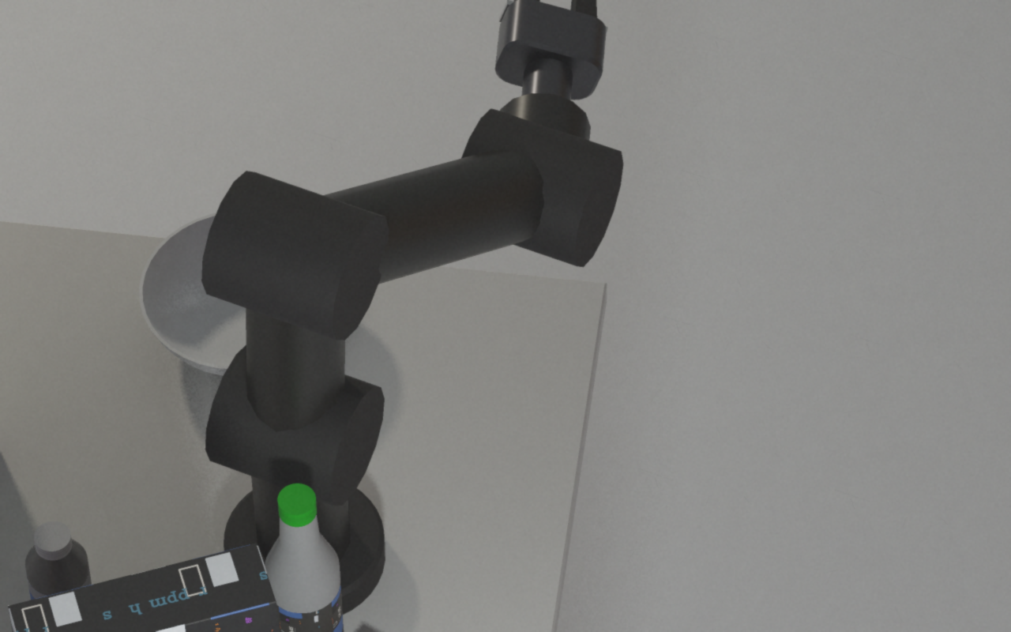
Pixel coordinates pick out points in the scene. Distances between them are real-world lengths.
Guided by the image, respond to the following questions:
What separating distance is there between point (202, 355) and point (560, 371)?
31.3 cm

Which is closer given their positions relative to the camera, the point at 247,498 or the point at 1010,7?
the point at 247,498

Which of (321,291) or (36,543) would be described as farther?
(36,543)

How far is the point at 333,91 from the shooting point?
15.375 feet

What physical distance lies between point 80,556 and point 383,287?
436 millimetres

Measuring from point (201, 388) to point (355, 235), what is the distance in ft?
1.634

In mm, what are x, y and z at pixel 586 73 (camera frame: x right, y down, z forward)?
(68, -204, 3489)

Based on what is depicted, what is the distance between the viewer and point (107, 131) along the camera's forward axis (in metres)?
4.651

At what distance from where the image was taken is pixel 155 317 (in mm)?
3604

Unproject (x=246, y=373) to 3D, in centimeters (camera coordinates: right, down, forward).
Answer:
(-20.5, 4.5, 328.3)

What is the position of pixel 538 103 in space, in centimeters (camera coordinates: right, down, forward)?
(2.7, -17.6, 341.7)

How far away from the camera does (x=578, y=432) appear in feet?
11.703

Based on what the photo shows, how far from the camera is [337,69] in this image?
4707mm

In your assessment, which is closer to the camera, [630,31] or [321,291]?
[321,291]

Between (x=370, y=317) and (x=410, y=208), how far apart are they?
0.415 metres

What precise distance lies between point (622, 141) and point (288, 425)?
4.665 feet

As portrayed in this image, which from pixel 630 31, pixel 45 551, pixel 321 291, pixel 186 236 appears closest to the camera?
pixel 321 291

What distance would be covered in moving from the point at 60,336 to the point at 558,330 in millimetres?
438

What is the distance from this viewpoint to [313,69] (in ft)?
15.443

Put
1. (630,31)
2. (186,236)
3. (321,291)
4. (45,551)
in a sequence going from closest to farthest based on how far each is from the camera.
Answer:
(321,291) < (45,551) < (186,236) < (630,31)

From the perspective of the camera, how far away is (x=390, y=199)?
10.609 feet

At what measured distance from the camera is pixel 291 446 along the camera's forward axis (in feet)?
10.773

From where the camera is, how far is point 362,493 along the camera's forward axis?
3.490m
